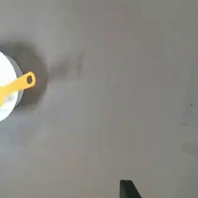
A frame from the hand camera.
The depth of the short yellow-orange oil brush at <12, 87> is 33.9cm.
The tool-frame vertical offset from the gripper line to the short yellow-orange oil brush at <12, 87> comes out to 5.0cm up.
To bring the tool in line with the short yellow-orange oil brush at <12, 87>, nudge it left.
